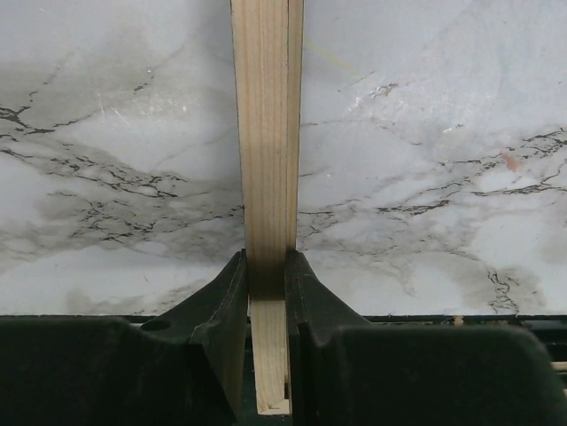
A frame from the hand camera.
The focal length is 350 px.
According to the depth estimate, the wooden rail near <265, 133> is 0.106 m from the camera.
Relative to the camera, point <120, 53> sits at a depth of 0.109 m.
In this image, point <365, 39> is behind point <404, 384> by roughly 0.080 m.
